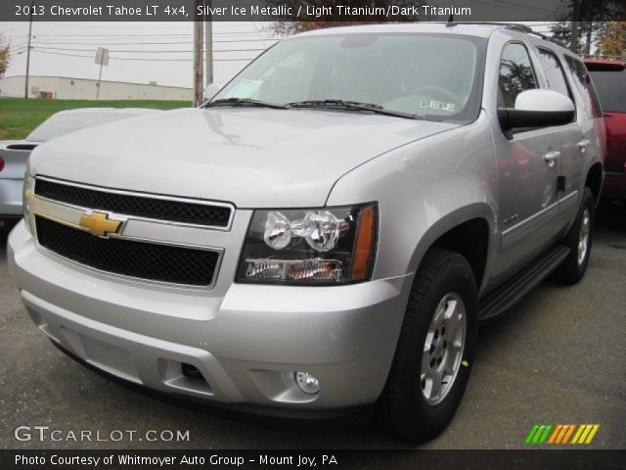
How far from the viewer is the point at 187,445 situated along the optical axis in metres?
2.51

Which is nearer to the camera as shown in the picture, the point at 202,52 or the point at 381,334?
the point at 381,334

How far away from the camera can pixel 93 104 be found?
36.9 meters

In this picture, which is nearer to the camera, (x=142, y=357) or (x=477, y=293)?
(x=142, y=357)

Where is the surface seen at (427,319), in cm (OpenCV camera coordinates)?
(45, 33, 225)

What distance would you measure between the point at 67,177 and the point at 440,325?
1.66 meters

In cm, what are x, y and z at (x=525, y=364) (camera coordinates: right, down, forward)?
(124, 75, 338)

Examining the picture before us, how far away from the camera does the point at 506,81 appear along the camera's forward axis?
3.26 m

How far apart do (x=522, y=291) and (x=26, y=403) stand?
2737mm

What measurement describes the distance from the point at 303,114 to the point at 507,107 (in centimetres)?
112

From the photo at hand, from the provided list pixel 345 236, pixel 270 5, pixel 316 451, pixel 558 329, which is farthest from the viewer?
pixel 270 5

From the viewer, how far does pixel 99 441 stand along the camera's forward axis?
252 cm

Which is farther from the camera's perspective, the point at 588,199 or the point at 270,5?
the point at 270,5

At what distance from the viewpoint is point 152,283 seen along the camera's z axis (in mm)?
2102

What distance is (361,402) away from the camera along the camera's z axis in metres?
2.09

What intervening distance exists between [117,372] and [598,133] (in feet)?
14.2

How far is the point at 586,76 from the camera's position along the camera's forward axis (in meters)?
5.09

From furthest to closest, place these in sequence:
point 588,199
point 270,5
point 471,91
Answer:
point 270,5 > point 588,199 > point 471,91

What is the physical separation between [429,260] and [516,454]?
37.0 inches

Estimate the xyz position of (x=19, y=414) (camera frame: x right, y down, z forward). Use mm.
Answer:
(-1364, 833, 2699)

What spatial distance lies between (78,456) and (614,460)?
2261 millimetres

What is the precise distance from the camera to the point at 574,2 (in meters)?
16.1

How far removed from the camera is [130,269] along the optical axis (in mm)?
2146
